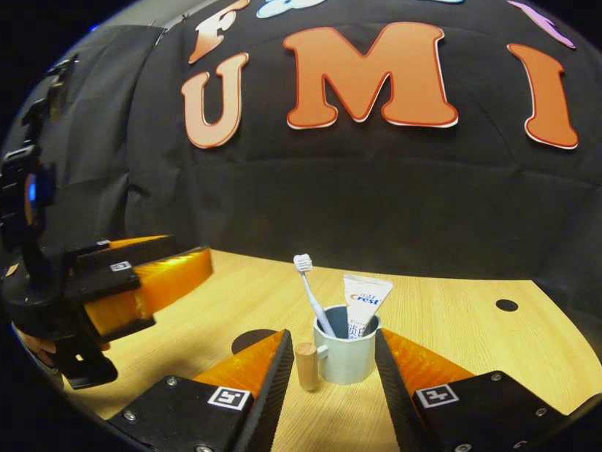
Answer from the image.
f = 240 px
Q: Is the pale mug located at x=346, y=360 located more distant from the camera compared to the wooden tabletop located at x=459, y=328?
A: no
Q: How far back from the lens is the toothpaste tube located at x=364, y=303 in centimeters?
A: That's 20.5 centimeters.
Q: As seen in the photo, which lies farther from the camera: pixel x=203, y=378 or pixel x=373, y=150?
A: Pixel x=373, y=150 sits farther back.
